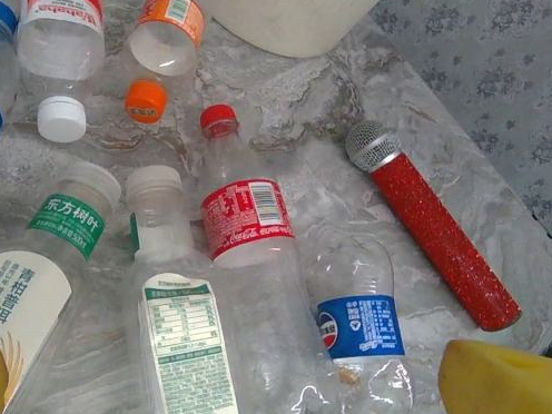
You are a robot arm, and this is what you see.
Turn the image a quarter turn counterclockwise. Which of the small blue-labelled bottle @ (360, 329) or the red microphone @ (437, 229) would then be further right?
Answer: the small blue-labelled bottle
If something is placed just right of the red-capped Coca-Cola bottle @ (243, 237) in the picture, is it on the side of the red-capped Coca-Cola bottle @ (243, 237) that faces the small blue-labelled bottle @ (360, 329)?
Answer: yes
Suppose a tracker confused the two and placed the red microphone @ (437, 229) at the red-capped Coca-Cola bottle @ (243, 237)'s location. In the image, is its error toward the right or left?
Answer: left
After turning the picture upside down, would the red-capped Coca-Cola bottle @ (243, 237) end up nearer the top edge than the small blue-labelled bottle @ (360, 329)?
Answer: no
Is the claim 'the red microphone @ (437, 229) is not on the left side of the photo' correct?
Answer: yes
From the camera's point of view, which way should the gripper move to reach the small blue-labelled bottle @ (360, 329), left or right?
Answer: right
